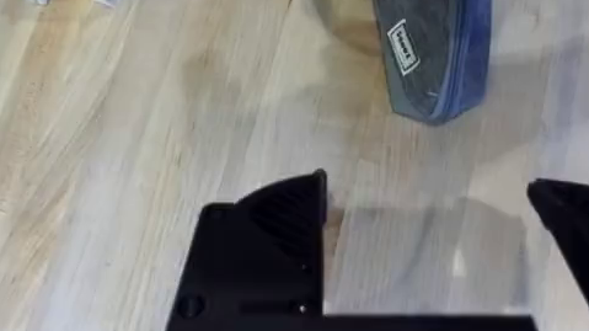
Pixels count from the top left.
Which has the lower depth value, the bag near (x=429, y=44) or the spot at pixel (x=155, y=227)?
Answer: The closer one is the bag near (x=429, y=44).
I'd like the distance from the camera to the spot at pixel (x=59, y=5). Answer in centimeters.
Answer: 43.2 cm.
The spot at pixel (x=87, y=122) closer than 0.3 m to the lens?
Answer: nope
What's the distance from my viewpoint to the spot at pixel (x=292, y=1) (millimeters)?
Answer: 398 mm, roughly.
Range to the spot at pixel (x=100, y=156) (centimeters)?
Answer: I'd estimate 39.8 cm.
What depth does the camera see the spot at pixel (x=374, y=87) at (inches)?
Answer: It's about 14.7 in away.
